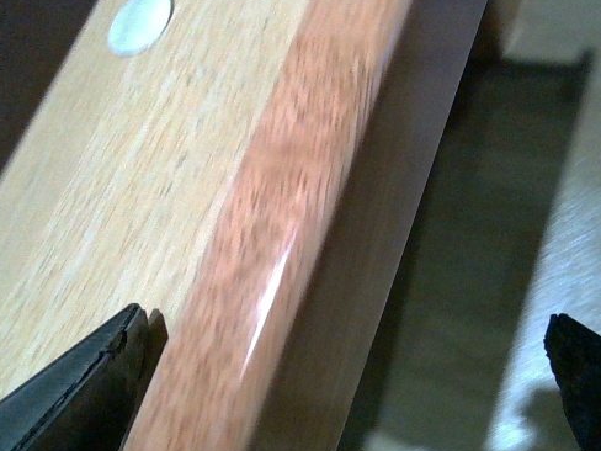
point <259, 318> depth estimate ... 7.4 centimeters.
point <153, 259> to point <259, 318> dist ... 4.9 centimeters.
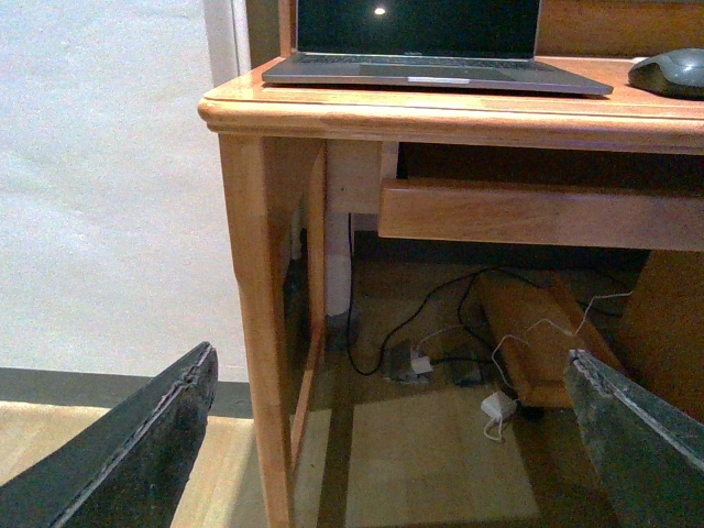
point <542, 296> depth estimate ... 123.0 centimeters.
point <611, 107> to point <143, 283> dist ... 72.3 centimeters.
